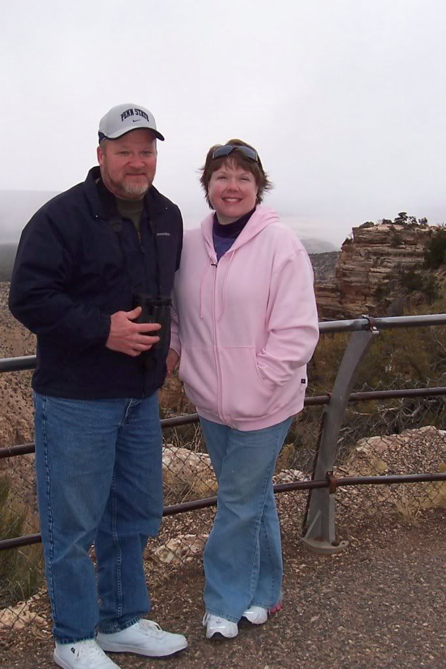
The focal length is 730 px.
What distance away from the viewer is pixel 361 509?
425 centimetres

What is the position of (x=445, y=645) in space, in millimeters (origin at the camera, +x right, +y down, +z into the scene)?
(873, 1220, 2869)

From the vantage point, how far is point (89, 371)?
242 centimetres

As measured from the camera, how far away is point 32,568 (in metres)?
4.34

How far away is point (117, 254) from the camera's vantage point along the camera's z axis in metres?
2.38

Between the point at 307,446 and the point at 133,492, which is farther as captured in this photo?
the point at 307,446

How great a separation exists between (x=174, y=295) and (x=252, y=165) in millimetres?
576

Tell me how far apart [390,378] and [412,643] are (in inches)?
354

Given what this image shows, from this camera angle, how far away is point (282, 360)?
2.54 metres

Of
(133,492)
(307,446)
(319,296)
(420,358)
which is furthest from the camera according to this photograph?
(319,296)

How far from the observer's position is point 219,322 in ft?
8.66

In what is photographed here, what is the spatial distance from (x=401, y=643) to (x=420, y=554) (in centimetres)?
82

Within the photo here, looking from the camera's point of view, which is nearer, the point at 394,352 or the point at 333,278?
the point at 394,352

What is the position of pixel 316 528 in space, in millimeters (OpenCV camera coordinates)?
(471, 978, 3697)

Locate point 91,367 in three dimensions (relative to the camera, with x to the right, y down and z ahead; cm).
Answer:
(-43, 11, 242)

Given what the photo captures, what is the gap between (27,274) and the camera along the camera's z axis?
225 centimetres

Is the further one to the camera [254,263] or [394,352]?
[394,352]

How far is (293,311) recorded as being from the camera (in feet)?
8.43

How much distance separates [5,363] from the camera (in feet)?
8.58

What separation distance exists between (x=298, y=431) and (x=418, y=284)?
1820 centimetres

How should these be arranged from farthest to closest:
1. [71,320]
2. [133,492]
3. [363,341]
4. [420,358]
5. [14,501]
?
[420,358]
[14,501]
[363,341]
[133,492]
[71,320]

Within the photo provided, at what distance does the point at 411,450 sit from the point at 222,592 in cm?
388

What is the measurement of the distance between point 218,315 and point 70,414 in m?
0.63
